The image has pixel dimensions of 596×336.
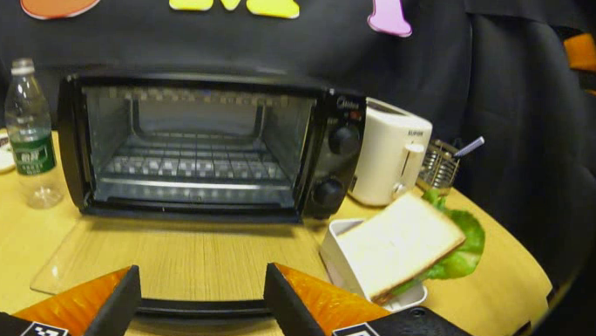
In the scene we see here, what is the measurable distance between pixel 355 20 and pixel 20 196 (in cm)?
85.2

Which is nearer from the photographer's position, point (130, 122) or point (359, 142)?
point (359, 142)

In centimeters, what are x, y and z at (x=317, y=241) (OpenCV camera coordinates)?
(2.8, 10.0, 33.1)

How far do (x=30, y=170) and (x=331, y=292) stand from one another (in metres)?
0.345

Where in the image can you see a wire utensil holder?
(437, 165)

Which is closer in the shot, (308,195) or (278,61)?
(308,195)

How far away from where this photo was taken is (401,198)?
0.289 metres

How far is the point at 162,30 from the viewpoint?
514mm

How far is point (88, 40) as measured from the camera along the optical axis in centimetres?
45.1

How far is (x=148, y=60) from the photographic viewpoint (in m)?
0.529

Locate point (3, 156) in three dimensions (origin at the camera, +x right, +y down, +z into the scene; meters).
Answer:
(-0.492, -0.014, 0.276)

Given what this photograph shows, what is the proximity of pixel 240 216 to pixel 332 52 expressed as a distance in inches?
22.08

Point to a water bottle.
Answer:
[30, 133]

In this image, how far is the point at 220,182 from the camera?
33.7 centimetres

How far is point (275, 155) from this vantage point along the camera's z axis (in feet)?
1.311

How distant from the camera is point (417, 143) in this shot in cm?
39.6

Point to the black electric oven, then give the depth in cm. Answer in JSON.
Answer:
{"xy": [193, 151], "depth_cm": 40.6}

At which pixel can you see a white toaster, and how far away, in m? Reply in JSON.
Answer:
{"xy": [390, 151], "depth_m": 0.389}

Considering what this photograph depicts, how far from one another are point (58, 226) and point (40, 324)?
26.1 cm

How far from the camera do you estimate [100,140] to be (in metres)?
0.258

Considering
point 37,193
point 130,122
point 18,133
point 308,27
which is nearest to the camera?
point 18,133
